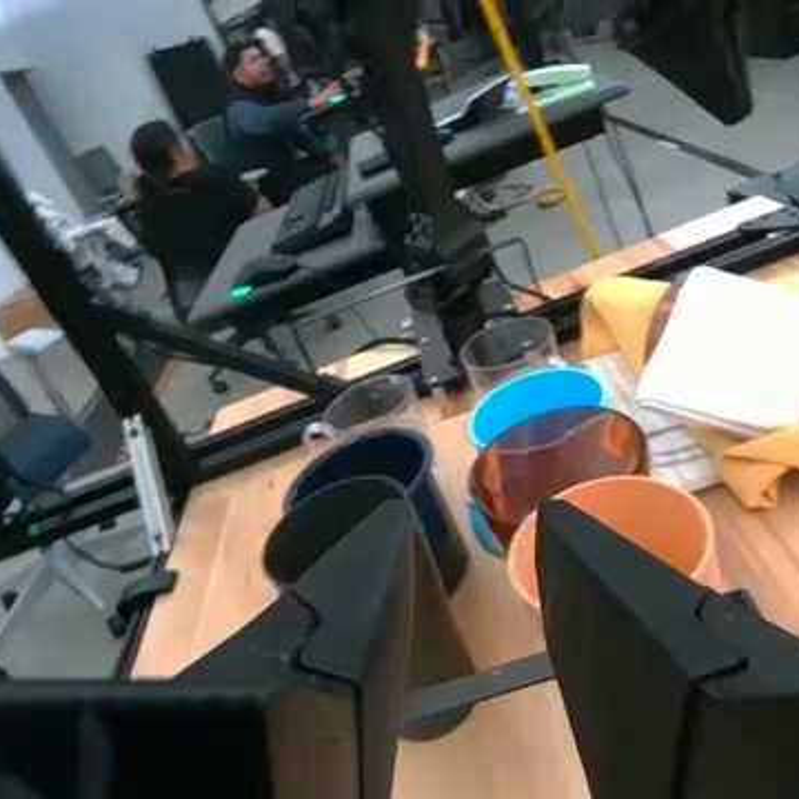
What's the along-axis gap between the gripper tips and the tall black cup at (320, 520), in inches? 9.2 inches
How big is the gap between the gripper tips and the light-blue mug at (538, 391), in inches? 14.3 inches
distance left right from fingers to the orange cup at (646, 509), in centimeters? 8.4 centimeters right
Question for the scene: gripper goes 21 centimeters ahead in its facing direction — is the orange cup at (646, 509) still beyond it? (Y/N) N
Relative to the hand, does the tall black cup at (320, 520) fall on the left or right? left
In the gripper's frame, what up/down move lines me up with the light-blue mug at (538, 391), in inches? 3.9 inches down
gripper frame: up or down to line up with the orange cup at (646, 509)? down
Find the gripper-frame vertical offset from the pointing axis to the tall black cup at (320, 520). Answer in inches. 5.2 inches down
